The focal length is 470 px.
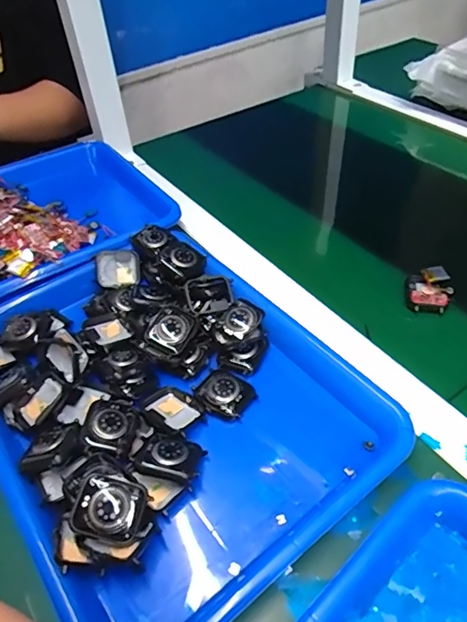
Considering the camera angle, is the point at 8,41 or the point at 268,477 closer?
the point at 268,477

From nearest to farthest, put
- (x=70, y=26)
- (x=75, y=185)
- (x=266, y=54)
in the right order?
(x=70, y=26), (x=75, y=185), (x=266, y=54)

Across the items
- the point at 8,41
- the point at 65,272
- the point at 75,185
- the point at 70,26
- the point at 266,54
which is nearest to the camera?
the point at 65,272

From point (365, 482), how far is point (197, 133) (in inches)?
24.59

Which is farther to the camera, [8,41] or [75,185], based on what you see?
[8,41]

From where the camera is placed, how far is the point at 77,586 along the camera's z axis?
0.905 feet

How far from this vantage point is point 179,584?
29.0cm

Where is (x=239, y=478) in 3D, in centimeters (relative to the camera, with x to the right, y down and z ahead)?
(0.4, 11.9, 33.6)

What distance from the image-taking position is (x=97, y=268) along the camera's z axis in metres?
0.47

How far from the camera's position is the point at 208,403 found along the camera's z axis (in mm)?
368

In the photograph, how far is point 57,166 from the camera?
0.63 meters

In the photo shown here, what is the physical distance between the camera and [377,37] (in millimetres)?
1511

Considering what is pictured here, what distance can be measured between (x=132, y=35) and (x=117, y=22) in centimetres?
7.7

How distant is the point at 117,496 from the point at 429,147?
2.370 ft

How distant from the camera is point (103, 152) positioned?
65.5 cm

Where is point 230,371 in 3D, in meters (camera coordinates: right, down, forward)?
(-0.002, 0.050, 0.392)

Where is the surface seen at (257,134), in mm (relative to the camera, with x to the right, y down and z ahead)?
(41, -310, 831)

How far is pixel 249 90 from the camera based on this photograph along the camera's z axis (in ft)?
4.61

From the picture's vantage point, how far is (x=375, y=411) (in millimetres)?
354

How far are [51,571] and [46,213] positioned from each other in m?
0.38

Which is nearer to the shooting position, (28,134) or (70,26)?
(70,26)

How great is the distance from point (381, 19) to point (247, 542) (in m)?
1.64

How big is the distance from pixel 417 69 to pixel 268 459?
0.65 metres
